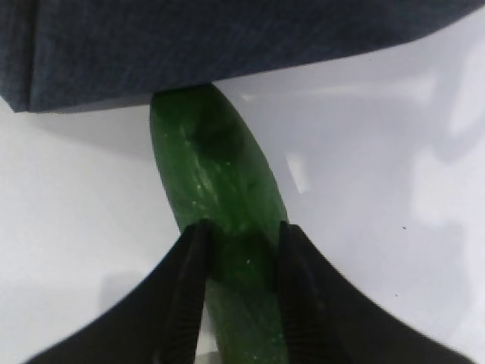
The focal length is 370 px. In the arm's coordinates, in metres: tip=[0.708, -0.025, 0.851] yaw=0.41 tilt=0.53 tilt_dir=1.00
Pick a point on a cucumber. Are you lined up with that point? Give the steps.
Cucumber: pixel (217, 178)
Spot straight below the gripper: (240, 246)
Error right in the picture ≈ -0.008 m
Error up in the picture ≈ 0.023 m
Picture right, in the arm's axes = (cos(yaw), sin(yaw)) = (cos(0.41), sin(0.41)) = (0.917, 0.399)
Picture up, in the arm's axes = (-sin(yaw), cos(yaw)) = (-0.399, 0.917)
Move = error right × picture right + error up × picture up = -0.008 × (0.917, 0.399) + 0.023 × (-0.399, 0.917) = (-0.017, 0.018) m
Goal = tip + move = (0.708, -0.025) + (-0.017, 0.018) = (0.691, -0.007) m
Length of the move = √((-0.017)² + 0.018²) = 0.025 m
Lined up (within 0.02 m)? 0.025 ≥ 0.02, so no
